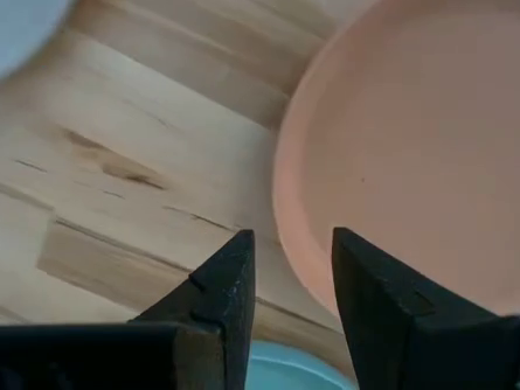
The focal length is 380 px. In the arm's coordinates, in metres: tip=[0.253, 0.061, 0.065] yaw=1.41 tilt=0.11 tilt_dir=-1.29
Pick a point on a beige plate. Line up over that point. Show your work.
Beige plate: at (453, 143)
Going straight down, the gripper lands at: (298, 156)
Error right in the picture ≈ 0.070 m
Error up in the picture ≈ 0.008 m
Picture right, in the arm's axes = (cos(yaw), sin(yaw)) = (cos(1.41), sin(1.41)) = (0.160, 0.987)
Picture up, in the arm's axes = (-sin(yaw), cos(yaw)) = (-0.987, 0.160)
Move = error right × picture right + error up × picture up = 0.070 × (0.160, 0.987) + 0.008 × (-0.987, 0.160) = (0.003, 0.070) m
New position = tip + move = (0.253, 0.061) + (0.003, 0.070) = (0.256, 0.131) m
Length of the move = √(0.003² + 0.070²) = 0.070 m
Lined up before moving (within 0.02 m)? 0.070 ≥ 0.02, so no
